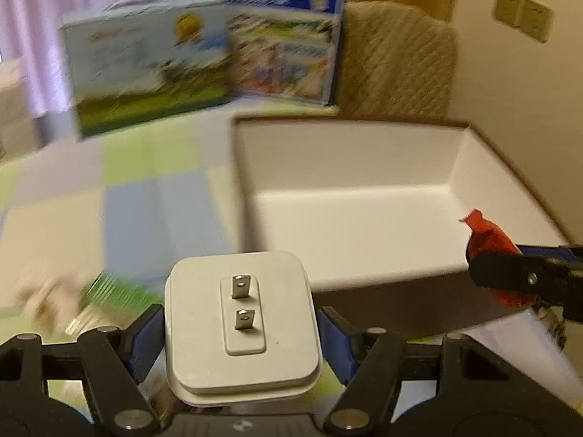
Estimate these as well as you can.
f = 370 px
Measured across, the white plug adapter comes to 5.5 centimeters.
